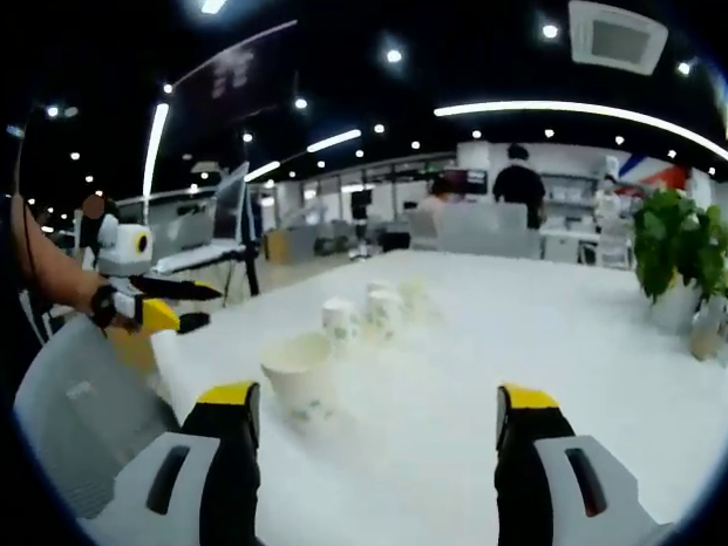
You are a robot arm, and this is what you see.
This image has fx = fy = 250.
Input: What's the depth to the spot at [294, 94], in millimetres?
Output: Approximately 525 millimetres.
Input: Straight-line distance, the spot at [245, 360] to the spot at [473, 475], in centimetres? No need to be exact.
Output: Approximately 36 centimetres.
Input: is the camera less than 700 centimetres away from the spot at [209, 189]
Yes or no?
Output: Yes.
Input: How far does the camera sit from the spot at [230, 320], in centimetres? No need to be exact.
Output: Approximately 52 centimetres.
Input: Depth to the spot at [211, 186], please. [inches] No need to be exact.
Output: Approximately 197 inches.
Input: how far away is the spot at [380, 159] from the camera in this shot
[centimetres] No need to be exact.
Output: Approximately 511 centimetres.
